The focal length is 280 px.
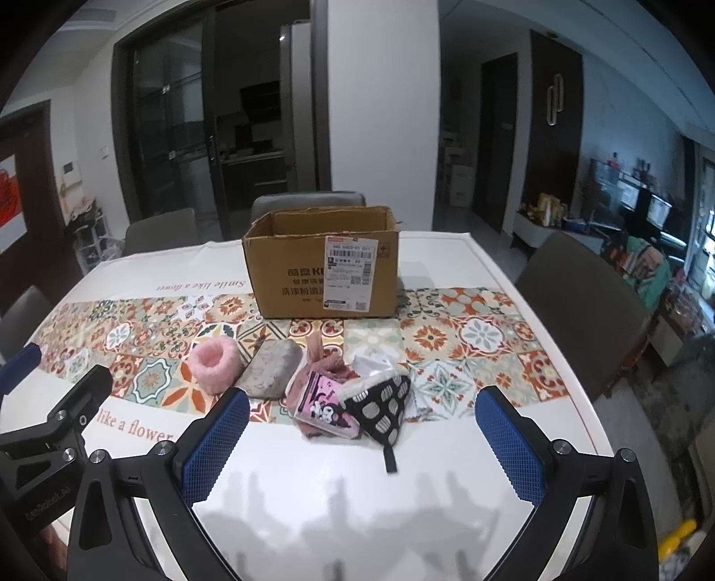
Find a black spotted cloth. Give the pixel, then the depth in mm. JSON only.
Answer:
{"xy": [384, 402], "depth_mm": 272}

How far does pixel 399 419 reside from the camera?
289mm

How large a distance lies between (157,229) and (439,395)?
1.017 meters

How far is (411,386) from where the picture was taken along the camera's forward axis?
324 millimetres

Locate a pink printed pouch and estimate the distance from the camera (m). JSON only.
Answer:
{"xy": [324, 406], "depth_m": 0.274}

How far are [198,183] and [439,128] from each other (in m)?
1.529

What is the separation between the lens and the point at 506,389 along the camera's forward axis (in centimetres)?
33.3

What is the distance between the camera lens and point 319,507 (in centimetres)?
22.4

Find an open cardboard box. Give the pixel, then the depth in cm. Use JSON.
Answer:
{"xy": [321, 263], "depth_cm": 39.4}

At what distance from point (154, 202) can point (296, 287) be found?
191.2 centimetres

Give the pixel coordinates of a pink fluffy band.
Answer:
(214,364)

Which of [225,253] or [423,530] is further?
[225,253]

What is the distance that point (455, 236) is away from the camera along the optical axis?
750mm

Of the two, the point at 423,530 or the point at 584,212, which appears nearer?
the point at 423,530

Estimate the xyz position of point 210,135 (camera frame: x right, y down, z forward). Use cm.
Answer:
(-91.8, -105.3, 124.8)

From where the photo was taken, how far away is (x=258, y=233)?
0.435 meters

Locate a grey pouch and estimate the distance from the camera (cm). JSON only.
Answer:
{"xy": [270, 368], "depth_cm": 33.8}

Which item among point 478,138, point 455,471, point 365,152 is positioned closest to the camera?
point 455,471

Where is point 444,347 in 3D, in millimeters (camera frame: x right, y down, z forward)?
(126, 60, 402)

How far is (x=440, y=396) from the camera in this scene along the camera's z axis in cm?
33.3

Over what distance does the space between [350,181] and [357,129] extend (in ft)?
0.987

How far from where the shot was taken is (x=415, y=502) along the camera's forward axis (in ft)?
0.747
